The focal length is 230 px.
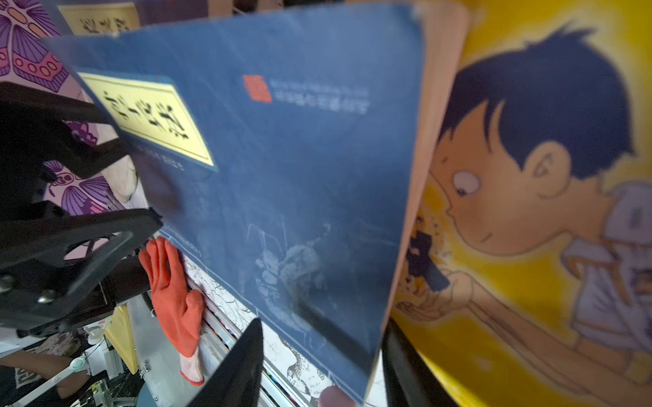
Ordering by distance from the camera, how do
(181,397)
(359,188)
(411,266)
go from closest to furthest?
1. (359,188)
2. (411,266)
3. (181,397)

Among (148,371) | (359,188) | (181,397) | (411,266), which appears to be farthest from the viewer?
(148,371)

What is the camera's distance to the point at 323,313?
95 millimetres

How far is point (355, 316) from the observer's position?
85mm

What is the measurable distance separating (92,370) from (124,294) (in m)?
1.086

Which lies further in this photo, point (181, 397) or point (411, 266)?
point (181, 397)

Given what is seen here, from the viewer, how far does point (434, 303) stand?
0.086 metres

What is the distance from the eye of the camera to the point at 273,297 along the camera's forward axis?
115 millimetres

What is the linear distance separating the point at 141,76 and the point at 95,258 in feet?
0.338

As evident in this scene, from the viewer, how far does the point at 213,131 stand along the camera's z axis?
79mm

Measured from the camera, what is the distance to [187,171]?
0.111 meters

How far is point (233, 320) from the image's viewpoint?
28.2 centimetres

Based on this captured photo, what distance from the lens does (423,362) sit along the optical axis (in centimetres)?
7.1

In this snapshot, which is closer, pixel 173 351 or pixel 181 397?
pixel 173 351

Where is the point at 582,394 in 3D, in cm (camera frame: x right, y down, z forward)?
(7.0, 4.9, 6.7)

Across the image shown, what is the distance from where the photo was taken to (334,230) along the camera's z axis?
73 mm

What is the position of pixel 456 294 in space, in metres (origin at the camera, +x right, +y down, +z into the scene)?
(0.044, 0.029, 0.080)

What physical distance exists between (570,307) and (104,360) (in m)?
1.514

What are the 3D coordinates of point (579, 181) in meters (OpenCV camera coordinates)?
(0.058, -0.005, 0.055)

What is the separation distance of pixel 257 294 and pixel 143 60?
0.106 m

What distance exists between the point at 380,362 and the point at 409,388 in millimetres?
103

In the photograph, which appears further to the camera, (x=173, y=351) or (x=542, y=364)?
(x=173, y=351)

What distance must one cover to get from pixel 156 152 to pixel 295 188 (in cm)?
10.0
